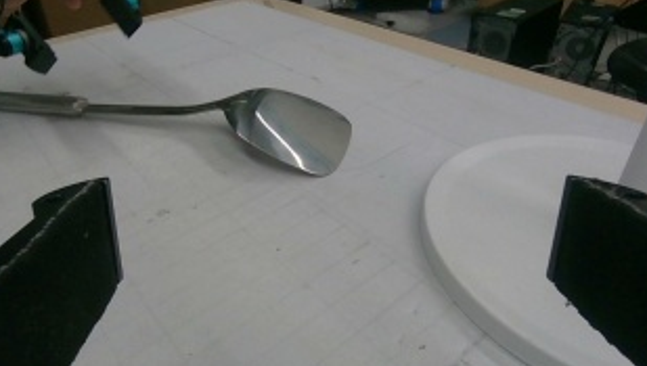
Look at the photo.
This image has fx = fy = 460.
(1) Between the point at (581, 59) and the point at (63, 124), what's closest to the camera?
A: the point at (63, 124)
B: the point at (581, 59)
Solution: A
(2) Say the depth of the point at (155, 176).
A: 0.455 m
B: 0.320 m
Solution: B
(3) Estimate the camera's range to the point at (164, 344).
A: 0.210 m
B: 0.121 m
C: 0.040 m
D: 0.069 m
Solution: A
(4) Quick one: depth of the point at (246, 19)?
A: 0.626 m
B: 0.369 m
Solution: A
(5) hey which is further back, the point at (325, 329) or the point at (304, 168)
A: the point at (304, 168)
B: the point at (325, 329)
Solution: A
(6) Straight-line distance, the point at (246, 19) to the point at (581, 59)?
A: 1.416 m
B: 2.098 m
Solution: A
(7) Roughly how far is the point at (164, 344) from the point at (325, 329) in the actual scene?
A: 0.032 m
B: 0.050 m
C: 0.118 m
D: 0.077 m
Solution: D
